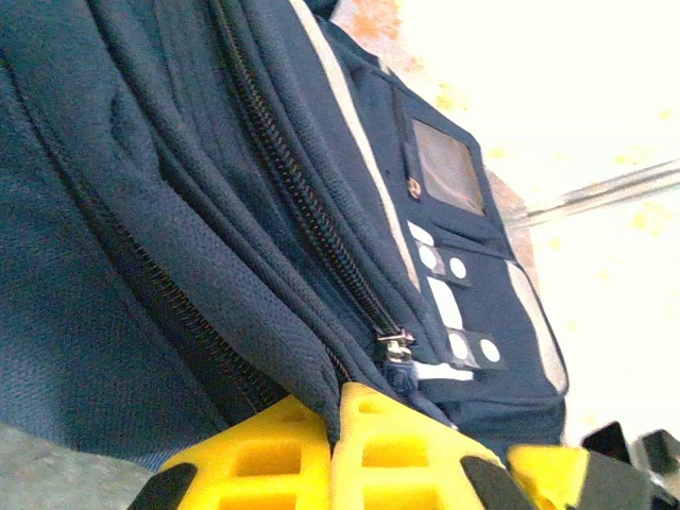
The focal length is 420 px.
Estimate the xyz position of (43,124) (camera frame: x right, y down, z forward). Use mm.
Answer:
(-65, -29, 93)

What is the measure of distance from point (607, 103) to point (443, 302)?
0.412m

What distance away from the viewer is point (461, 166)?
1.240ft

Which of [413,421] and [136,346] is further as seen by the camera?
[136,346]

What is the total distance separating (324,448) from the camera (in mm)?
66

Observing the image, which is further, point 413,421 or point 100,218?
point 100,218

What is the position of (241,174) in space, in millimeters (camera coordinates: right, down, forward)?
(-26, -23, 119)

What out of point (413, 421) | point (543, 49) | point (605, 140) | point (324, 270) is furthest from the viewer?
point (605, 140)

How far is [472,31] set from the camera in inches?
15.88

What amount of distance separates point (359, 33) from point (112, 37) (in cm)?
35.3

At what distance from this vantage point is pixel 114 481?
0.579 ft

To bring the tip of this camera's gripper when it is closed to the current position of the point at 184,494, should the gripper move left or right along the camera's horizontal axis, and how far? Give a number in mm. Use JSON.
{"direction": "left", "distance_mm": 22}

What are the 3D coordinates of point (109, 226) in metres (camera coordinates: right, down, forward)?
(-0.053, -0.007, 0.097)

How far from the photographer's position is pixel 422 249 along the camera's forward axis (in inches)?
10.84

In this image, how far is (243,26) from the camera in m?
0.111

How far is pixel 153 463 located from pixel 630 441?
296mm

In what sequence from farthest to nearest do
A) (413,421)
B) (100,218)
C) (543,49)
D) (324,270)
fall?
(543,49) > (324,270) > (100,218) > (413,421)

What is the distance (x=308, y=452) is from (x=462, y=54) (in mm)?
456

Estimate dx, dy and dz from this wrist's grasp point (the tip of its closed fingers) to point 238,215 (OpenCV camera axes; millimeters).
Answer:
(-24, -44, 4)

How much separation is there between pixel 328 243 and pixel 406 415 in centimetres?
6.0

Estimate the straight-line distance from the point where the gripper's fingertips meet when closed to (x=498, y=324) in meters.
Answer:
0.232

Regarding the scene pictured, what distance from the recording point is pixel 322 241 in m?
0.124

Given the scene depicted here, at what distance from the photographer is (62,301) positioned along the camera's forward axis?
0.104 metres

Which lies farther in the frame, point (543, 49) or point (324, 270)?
point (543, 49)

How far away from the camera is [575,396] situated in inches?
25.28

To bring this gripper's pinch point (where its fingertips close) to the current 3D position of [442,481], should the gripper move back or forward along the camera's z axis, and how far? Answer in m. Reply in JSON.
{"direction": "back", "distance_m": 0.036}

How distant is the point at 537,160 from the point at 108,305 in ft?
2.094
